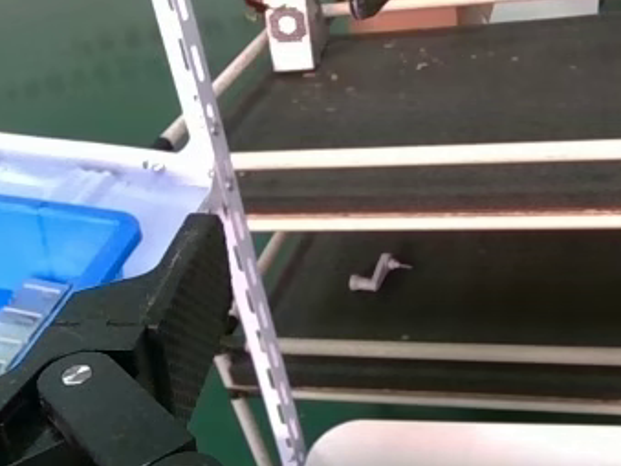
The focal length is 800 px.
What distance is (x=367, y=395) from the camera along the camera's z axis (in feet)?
4.704

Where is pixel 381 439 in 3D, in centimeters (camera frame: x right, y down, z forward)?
(7.5, 20.7, 81.0)

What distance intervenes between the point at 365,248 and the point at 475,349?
37.5 cm

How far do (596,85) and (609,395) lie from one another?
534 mm

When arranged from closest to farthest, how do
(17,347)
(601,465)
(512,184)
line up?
(17,347) < (601,465) < (512,184)

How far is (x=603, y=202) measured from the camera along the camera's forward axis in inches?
43.68

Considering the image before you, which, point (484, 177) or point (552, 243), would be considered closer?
point (484, 177)

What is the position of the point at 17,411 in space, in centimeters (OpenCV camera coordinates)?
(-3.8, 2.3, 11.3)

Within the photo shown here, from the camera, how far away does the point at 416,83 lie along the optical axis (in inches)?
58.35

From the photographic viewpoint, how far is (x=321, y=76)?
1600 millimetres

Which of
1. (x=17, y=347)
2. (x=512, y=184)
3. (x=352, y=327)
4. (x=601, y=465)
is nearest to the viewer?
(x=17, y=347)

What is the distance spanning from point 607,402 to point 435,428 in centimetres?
61.8

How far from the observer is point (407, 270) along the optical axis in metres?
1.603

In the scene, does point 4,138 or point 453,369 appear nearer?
point 4,138

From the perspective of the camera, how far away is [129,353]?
119 millimetres

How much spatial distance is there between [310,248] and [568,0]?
34.29 inches

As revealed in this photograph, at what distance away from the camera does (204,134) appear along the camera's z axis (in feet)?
2.184

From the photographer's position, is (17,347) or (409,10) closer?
(17,347)

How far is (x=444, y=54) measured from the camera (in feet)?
5.241

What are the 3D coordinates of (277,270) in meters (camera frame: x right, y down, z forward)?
(-0.059, 0.075, 1.650)

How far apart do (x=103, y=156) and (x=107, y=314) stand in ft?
2.040

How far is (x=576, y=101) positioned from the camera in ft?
4.188

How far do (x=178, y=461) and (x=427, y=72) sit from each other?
1492 mm
